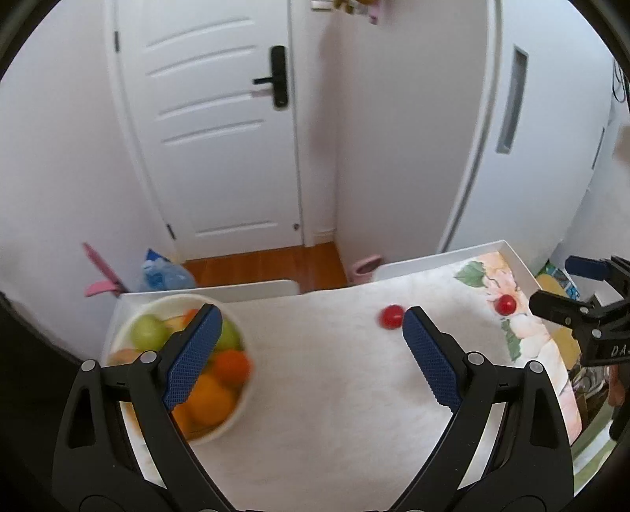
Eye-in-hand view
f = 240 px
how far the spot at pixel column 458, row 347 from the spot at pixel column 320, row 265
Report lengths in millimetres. 1270 mm
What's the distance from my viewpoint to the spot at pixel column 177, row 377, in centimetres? 6.4 cm
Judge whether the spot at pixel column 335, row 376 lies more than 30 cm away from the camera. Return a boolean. false
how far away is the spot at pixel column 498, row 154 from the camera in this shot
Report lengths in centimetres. 30.4 cm
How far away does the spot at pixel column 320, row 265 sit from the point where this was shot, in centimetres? 134.0 cm
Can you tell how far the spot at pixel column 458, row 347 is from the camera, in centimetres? 7.4 cm
